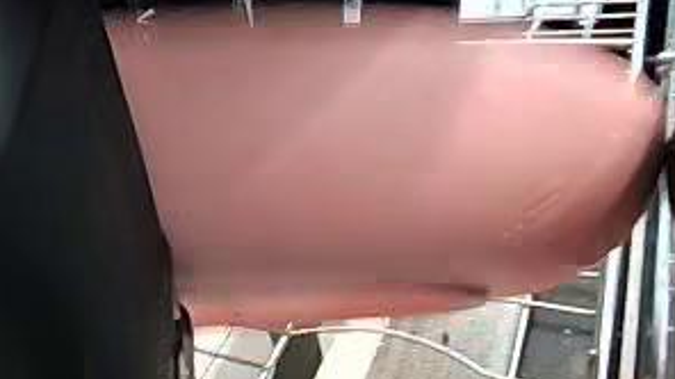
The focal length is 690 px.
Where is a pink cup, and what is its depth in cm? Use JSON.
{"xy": [391, 158], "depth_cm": 8.3}
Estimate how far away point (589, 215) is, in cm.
8.6
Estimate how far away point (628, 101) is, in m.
0.088
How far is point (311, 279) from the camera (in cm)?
8.5
